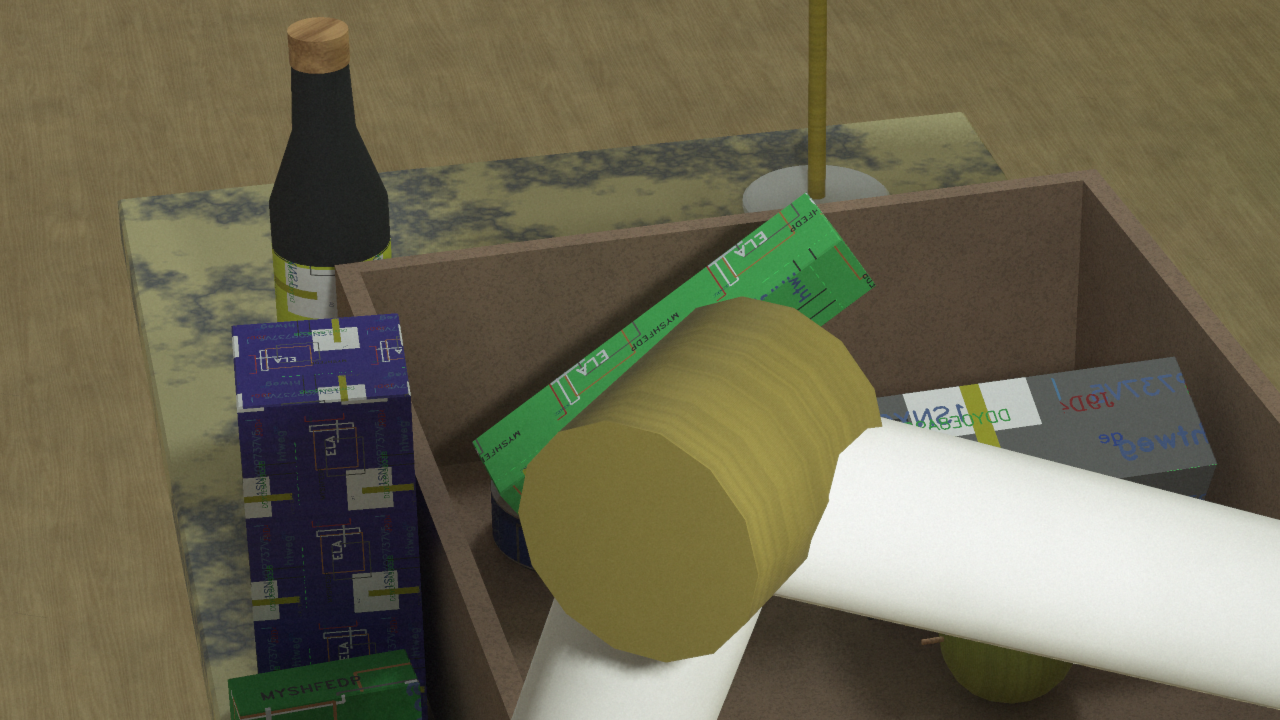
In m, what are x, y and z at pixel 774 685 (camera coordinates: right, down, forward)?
(0.062, 0.151, 1.727)

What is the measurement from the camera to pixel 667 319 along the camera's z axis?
1775 millimetres

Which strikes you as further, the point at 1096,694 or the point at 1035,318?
the point at 1035,318

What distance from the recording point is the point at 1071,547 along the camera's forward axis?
1130 mm

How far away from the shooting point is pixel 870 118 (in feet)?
13.21

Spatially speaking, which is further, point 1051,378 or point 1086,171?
point 1086,171

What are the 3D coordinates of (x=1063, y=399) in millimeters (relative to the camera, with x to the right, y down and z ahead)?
(199, 19, 1749)

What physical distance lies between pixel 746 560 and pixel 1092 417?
2.349ft

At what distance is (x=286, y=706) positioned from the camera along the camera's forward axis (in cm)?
159.8

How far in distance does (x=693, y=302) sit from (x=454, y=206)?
1.408ft

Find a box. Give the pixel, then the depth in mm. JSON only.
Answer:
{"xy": [329, 491], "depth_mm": 1601}

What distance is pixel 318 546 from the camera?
1.61 meters

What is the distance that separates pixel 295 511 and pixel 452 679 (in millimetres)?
107

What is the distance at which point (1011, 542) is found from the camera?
3.670 feet

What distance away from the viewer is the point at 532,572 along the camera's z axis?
181.7cm

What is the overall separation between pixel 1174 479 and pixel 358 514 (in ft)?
1.29

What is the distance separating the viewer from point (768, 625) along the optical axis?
5.812 ft

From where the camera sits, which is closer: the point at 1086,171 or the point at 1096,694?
the point at 1096,694
